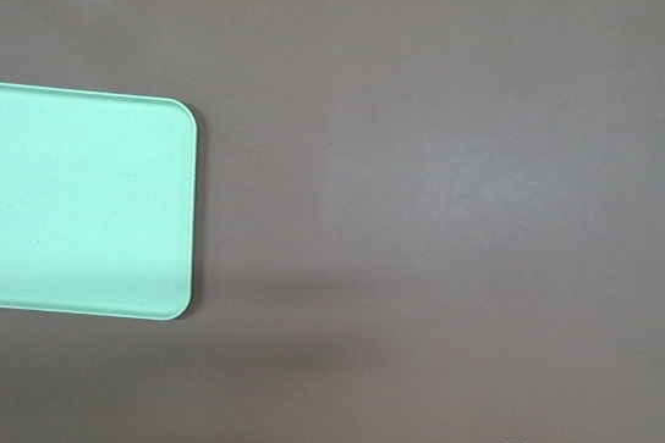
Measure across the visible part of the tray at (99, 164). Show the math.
Actual size ~ 26.6 cm
Edge pixels: (91, 313), (99, 93)
Apparent size = sqrt((99 - 91)**2 + (313 - 93)**2) = 220 px
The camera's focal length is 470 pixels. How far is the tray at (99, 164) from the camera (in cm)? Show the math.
Distance from the camera = focal length * actual size / apparent size = 470 * 26.6 / 220 = 56.8 cm
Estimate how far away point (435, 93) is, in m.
0.56
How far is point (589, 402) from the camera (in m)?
0.61
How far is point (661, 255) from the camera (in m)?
0.59
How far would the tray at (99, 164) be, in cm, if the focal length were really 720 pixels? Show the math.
Distance from the camera = focal length * actual size / apparent size = 720 * 26.6 / 220 = 87.1 cm
